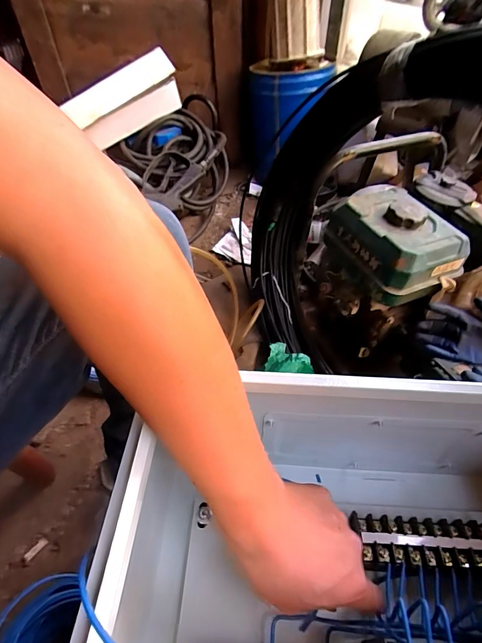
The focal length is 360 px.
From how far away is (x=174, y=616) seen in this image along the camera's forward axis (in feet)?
1.03

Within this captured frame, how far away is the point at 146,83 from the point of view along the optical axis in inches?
37.35

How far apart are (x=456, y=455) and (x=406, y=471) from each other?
6.0 centimetres

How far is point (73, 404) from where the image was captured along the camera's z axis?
731 millimetres

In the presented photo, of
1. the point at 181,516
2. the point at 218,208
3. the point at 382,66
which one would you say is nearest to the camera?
the point at 181,516

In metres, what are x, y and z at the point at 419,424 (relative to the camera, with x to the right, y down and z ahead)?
(0.162, 0.093, 0.320)

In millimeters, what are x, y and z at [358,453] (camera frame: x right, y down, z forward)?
(128, 144, 383)

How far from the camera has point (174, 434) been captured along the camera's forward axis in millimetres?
195

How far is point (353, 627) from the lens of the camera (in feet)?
0.96

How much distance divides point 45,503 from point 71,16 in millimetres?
1236

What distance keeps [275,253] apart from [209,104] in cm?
66.8

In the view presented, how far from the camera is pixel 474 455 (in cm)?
35.7

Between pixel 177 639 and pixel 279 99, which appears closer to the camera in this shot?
pixel 177 639

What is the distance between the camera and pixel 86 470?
2.145 ft

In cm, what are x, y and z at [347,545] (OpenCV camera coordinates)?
(7.7, 16.3, 25.2)

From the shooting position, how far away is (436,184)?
79.3cm

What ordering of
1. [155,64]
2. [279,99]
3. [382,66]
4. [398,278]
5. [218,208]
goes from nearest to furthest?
[382,66] < [398,278] < [155,64] < [279,99] < [218,208]

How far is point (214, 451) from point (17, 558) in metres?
0.59

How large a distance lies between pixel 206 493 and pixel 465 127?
42.25 inches

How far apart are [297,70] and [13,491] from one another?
1.25m

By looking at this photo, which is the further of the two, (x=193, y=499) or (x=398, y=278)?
(x=398, y=278)

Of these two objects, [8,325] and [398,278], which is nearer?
[8,325]

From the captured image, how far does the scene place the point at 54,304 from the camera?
0.17 m
